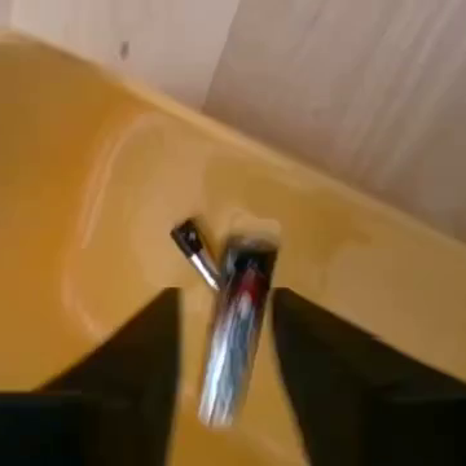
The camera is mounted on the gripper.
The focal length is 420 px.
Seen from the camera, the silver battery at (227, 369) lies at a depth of 4 in.
